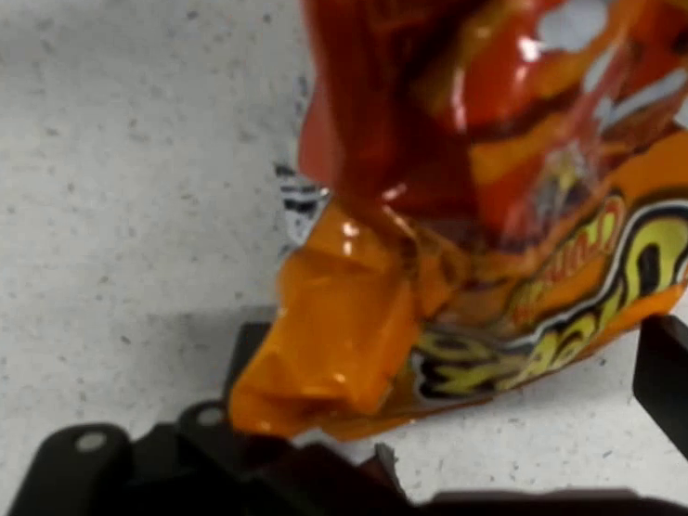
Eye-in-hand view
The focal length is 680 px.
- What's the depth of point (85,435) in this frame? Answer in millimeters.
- It's about 106 mm away.
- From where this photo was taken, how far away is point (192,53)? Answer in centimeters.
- The camera is 13.5 cm from point (192,53).
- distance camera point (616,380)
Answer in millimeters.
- I'd estimate 188 mm.
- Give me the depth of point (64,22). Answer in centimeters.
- Approximately 13.0 cm.
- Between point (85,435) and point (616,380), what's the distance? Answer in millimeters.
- Around 142 mm, point to point.
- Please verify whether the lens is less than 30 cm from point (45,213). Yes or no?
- Yes
